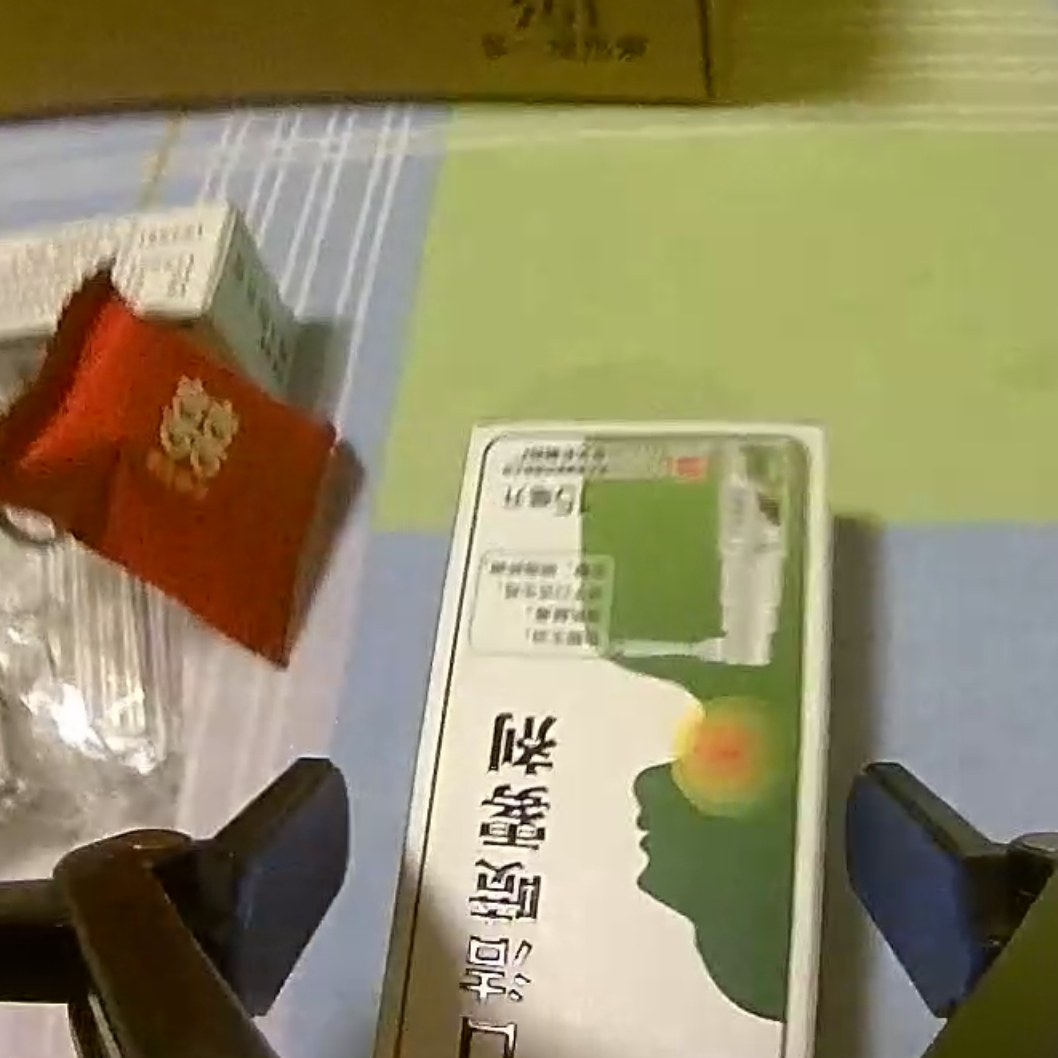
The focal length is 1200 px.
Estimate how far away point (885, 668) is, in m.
0.19
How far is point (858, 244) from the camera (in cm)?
23.5
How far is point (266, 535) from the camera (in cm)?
20.5
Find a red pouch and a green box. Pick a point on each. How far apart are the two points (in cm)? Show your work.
Red pouch: pixel (162, 482), depth ≈ 18.8 cm
Green box: pixel (634, 754), depth ≈ 12.9 cm
Offset across the image ≈ 8.1 cm
Depth offset = 18.8 − 12.9 = 5.9 cm
Distance = √(offset across the image² + depth offset²) = √(8.1² + 5.9²) = 10.0 cm
